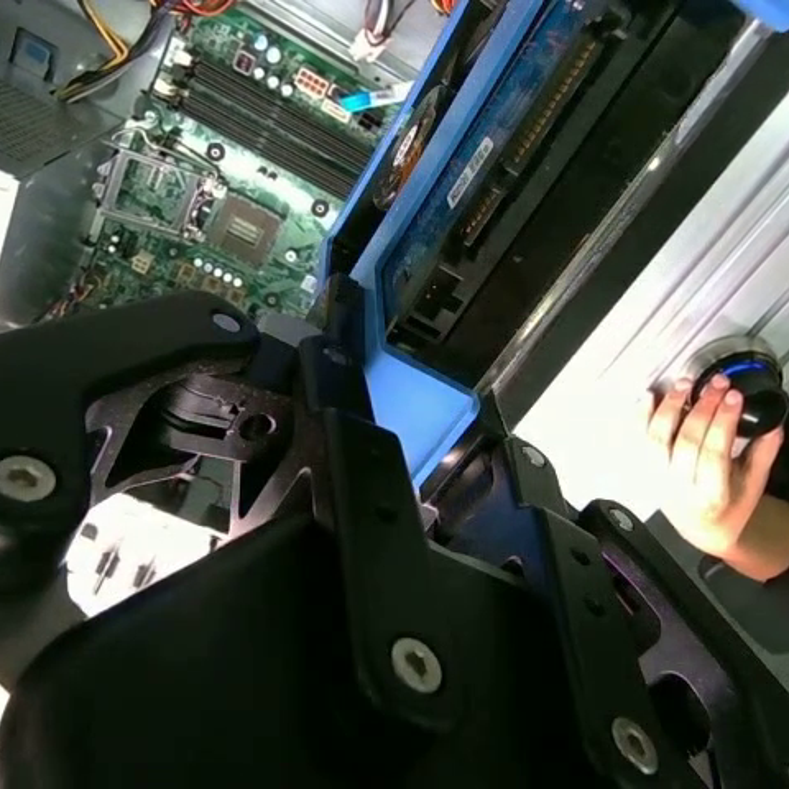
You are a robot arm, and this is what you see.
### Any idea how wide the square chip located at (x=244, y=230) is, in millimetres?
43 mm.

